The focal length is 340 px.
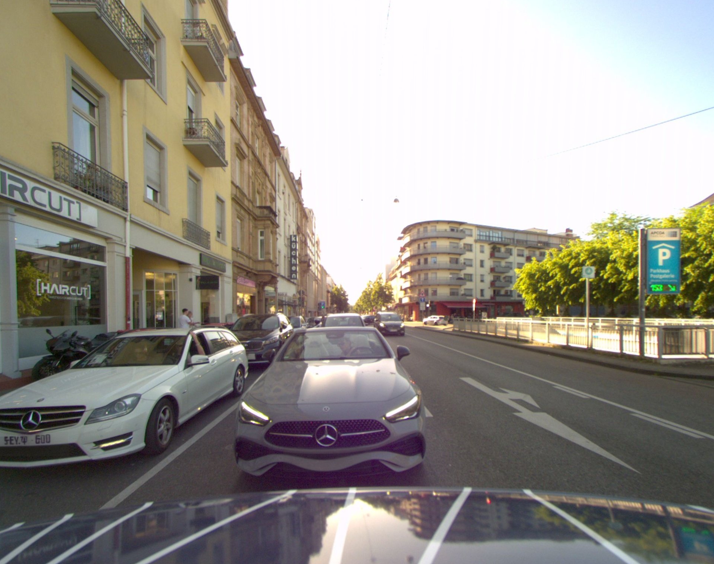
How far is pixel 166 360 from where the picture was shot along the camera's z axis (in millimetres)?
6284

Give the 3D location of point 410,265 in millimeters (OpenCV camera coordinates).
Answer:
(10847, -3195, 69920)

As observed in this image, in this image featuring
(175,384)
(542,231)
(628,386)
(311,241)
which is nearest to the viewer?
(175,384)

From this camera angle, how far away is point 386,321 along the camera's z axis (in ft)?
81.3

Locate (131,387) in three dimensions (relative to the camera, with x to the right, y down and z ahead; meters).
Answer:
(-2.71, 1.27, 3.93)

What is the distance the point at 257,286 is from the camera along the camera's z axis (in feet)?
78.1

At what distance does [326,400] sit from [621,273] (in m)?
29.4

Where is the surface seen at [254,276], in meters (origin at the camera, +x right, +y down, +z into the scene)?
(-7.07, -0.28, 23.32)

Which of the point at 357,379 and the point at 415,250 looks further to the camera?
the point at 415,250

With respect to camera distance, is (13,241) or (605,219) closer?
(13,241)

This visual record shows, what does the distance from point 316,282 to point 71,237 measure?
5607 centimetres

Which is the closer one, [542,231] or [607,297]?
[607,297]

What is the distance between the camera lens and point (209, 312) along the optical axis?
21.5m

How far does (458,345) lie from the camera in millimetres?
17138

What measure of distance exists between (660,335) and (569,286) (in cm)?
2175

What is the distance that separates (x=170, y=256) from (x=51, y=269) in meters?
3.49

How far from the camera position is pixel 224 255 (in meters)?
18.1

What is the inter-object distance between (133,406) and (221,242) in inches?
598

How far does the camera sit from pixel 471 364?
1068cm

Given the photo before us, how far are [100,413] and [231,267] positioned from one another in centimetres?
1646

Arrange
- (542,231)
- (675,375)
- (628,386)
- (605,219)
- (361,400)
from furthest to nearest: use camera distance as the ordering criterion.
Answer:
(542,231) → (605,219) → (675,375) → (628,386) → (361,400)

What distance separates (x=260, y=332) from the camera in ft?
40.8

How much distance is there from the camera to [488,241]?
218 ft
